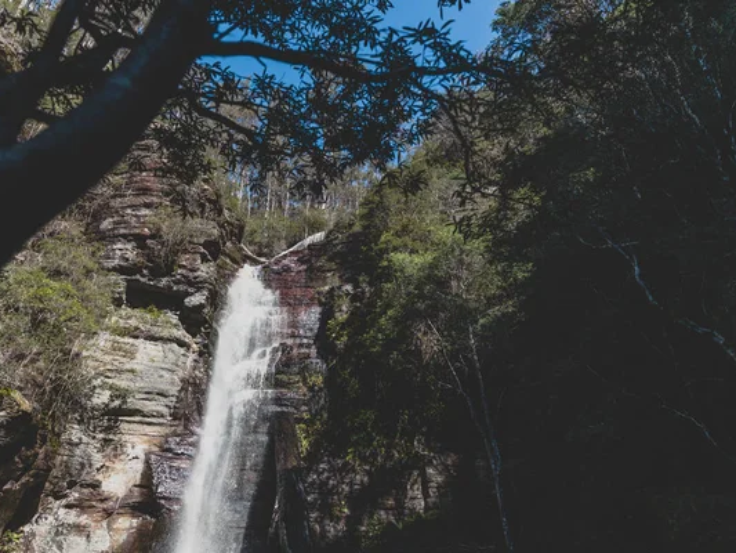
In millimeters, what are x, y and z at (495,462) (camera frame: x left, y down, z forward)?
(-2419, 3552, 8563)

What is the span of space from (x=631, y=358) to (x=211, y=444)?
9551mm

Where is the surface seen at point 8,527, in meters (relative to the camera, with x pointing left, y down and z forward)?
(6.63, 4.63, 7.96)

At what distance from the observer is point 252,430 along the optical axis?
11.5 m

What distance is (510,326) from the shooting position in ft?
31.6

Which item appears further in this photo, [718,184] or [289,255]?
[289,255]

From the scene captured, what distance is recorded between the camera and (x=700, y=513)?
5.04 metres

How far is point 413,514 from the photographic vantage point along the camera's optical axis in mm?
8957

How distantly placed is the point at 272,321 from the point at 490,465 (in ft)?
28.8

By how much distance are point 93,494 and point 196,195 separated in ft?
31.8

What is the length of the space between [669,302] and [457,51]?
204 inches

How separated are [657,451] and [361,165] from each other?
237 inches

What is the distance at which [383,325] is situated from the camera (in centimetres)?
1200

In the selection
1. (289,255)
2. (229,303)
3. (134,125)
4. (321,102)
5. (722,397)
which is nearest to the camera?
(134,125)

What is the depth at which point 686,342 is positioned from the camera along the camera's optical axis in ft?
21.9

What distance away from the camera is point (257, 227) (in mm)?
28958

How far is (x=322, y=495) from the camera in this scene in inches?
358

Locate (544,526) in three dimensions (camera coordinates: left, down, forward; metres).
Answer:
(-3.05, 4.31, 7.77)

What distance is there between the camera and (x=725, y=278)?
5640 millimetres

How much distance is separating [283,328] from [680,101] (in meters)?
11.9

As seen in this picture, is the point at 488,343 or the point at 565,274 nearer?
the point at 565,274

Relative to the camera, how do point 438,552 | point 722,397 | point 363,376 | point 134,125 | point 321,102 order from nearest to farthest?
point 134,125 → point 321,102 → point 722,397 → point 438,552 → point 363,376

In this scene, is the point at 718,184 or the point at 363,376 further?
the point at 363,376
